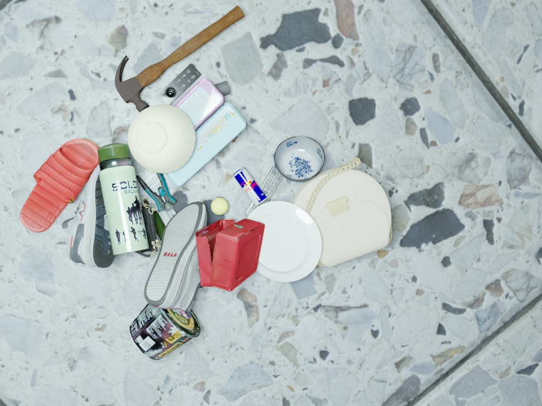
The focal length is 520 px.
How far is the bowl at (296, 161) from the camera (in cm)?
116.7
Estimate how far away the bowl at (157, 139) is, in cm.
110.0
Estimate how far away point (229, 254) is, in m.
1.064
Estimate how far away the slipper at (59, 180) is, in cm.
114.4
